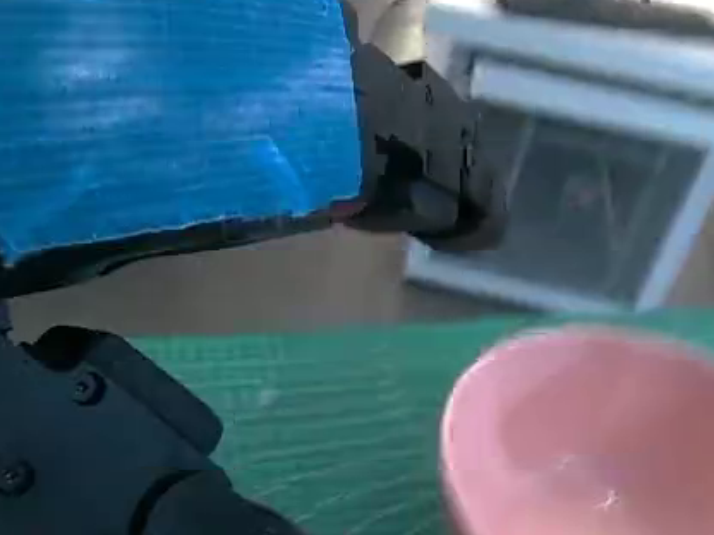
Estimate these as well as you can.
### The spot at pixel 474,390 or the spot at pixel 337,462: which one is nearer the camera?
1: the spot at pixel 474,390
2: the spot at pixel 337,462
1

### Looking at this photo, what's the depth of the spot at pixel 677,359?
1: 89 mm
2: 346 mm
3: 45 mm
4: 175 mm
2

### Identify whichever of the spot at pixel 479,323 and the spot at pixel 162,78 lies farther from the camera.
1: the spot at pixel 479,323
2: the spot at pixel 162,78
1

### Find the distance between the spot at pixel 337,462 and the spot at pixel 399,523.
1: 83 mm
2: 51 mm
2

